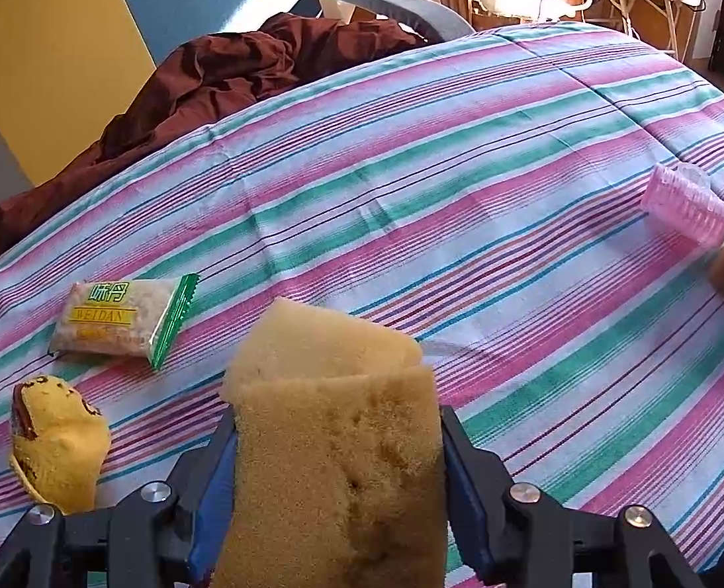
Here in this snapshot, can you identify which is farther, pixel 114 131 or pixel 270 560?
pixel 114 131

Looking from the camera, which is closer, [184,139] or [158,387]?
[158,387]

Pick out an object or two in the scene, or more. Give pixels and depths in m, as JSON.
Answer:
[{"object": "yellow sock", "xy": [60, 449], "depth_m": 0.151}]

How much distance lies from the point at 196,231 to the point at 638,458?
0.298 metres

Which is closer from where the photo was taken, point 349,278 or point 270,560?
point 270,560

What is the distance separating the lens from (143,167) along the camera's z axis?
329mm

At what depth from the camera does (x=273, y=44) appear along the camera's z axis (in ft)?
1.577

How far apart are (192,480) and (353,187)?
0.728 feet

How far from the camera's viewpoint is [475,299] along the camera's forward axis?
204 millimetres

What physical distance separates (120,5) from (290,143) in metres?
0.653

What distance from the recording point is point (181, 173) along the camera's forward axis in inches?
12.12

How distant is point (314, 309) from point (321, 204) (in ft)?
0.346

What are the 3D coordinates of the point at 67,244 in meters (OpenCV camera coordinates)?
(-0.259, -0.046, 0.289)

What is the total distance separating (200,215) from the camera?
275mm

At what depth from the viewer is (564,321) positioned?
0.624ft

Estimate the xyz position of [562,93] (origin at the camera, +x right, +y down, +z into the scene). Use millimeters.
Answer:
(183, -181, 303)

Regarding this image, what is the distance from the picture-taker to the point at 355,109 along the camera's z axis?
31.9 centimetres

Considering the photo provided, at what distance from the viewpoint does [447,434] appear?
10.2 cm
